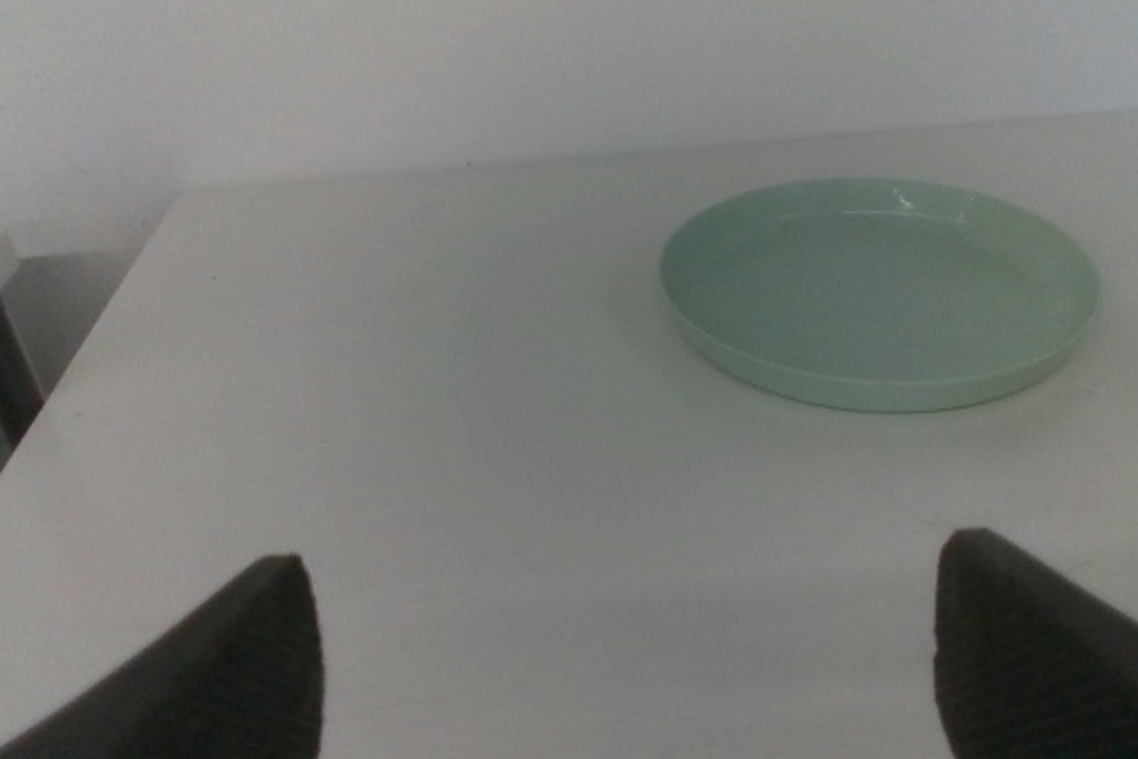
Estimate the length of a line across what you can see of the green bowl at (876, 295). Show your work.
Real size ~ 18.4 cm
Opposite edges: (667, 295), (1098, 295)
Size in pixels = 1098 - 667 = 431 px
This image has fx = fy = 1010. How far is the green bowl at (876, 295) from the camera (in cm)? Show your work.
Depth = focal length * real size / size in pixels = 1010 * 18.4 / 431 = 43.1 cm
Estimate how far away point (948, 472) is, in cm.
36.0
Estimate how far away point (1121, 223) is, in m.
0.515
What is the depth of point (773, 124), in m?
0.627
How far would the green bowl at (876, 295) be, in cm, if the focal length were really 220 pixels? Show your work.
Depth = focal length * real size / size in pixels = 220 * 18.4 / 431 = 9.4 cm
